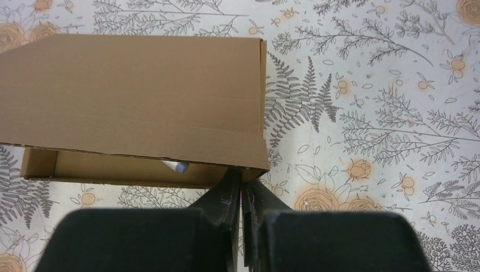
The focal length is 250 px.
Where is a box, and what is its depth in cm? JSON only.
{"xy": [119, 102], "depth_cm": 13.8}
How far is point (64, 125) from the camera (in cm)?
12.0
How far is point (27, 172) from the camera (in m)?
0.192
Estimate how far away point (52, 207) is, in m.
0.229
